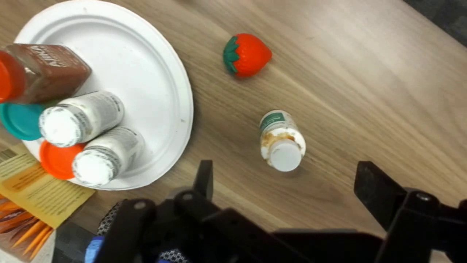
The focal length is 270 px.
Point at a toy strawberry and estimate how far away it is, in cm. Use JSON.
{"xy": [251, 54], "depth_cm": 25.9}
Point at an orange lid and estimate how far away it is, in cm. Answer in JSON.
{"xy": [60, 161], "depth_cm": 29.4}
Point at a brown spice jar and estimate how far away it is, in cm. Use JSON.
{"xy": [51, 72], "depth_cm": 25.1}
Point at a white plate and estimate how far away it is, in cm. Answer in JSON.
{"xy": [157, 91], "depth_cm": 31.6}
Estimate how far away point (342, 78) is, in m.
0.301
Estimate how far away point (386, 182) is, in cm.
12.9
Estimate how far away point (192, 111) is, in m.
0.304
